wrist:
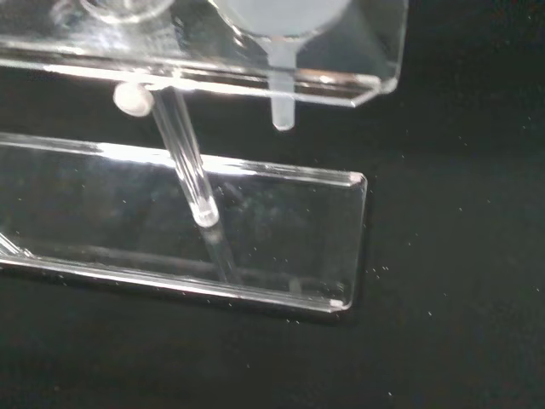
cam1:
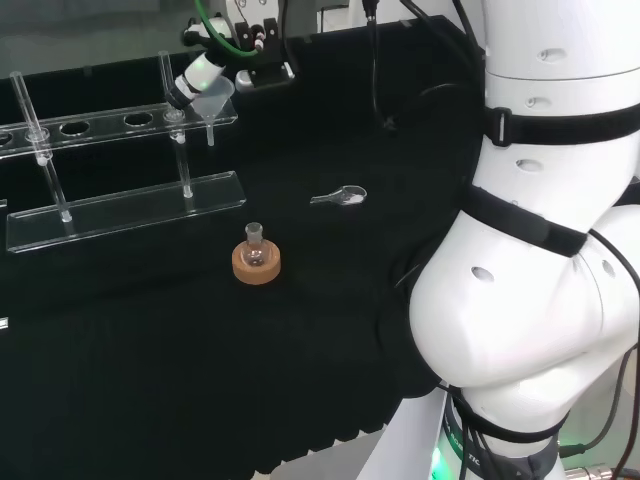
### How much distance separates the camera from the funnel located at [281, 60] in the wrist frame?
16.2 cm.

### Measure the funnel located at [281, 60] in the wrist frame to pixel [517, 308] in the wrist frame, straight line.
21.5 cm.

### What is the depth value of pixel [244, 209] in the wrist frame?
34.0 cm.

